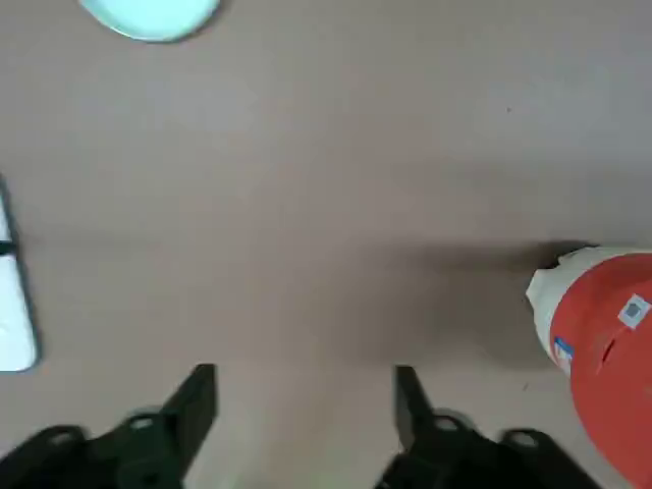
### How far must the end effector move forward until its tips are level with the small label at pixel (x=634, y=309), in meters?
About 0.21 meters.

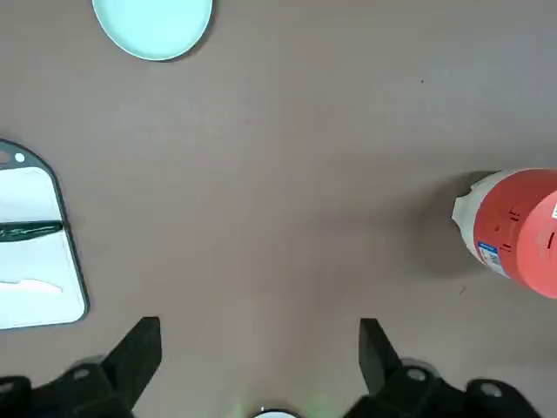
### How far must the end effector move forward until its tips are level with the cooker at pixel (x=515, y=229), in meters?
About 0.30 meters.

